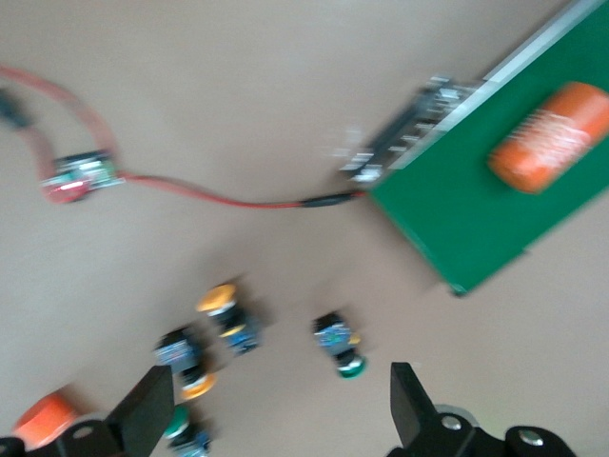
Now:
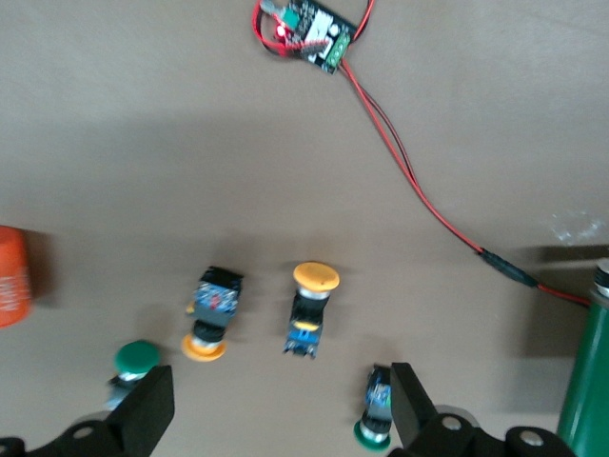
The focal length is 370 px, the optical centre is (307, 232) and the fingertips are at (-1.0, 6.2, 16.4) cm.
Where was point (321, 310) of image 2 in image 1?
[238, 314]
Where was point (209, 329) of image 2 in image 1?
[191, 373]
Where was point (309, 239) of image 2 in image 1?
[199, 277]
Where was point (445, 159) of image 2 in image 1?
[224, 172]
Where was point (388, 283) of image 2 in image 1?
[269, 265]
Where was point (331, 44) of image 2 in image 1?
[99, 171]
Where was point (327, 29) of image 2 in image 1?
[90, 165]
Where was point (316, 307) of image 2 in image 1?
[232, 315]
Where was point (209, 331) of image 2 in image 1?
[192, 374]
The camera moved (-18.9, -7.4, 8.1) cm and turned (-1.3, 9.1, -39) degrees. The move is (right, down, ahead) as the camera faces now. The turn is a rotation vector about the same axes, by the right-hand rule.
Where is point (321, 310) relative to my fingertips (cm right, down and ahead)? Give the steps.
Same point in image 1: (238, 314)
Lens distortion: small
With the camera's turn undone = (238, 314) rotated by (1.3, -9.1, 39) degrees = (143, 225)
Parallax in x = 143 - 321 = -178 px
Pixels from centre = 143 - 307 = -164 px
Depth = (focal length * move right - pixels from centre * move ahead) / parallax = (370 * (-18.9) - (-164) * 8.1) / (-178) = (-6993 - (-1328.4)) / (-178) = -5664.6 / (-178) = 31.8 cm
Right of the camera = (x - centre x) * depth / focal length = (321 - 307) * 31.8 / 370 = 1.2 cm
Down from the camera = (y - centre y) * depth / focal length = (310 - 232) * 31.8 / 370 = 6.7 cm
Offset = (right, down, depth) - fingertips = (1.2, 6.7, 31.8) - (-1.0, 6.2, 16.4) = (2.2, 0.5, 15.4) cm
Between the fingers? no
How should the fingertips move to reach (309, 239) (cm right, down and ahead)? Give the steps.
Same point in image 1: (199, 277)
Lens distortion: small
With the camera's turn undone = (199, 277) rotated by (1.3, -9.1, 39) degrees = (134, 169)
Parallax in x = 134 - 309 = -175 px
Pixels from centre = 134 - 307 = -173 px
Depth = (focal length * move right - pixels from centre * move ahead) / parallax = (370 * (-18.9) - (-173) * 8.1) / (-175) = (-6993 - (-1401.3)) / (-175) = -5591.7 / (-175) = 32.0 cm
Right of the camera = (x - centre x) * depth / focal length = (309 - 307) * 32.0 / 370 = 0.2 cm
Down from the camera = (y - centre y) * depth / focal length = (239 - 232) * 32.0 / 370 = 0.6 cm
Offset = (right, down, depth) - fingertips = (0.2, 0.6, 32.0) - (-1.0, 6.2, 16.4) = (1.2, -5.6, 15.6) cm
Between the fingers? no
